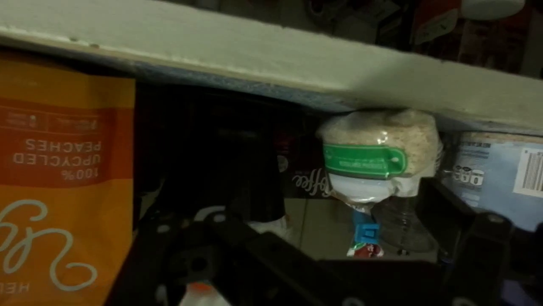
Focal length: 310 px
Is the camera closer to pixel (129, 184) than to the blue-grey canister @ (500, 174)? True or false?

true

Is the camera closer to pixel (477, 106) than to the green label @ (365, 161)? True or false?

true

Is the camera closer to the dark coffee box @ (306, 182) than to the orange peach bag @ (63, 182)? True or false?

false

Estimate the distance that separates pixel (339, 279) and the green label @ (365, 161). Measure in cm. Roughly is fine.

12 centimeters

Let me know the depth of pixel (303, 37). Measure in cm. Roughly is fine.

13 centimeters

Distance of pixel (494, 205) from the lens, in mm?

229 millimeters

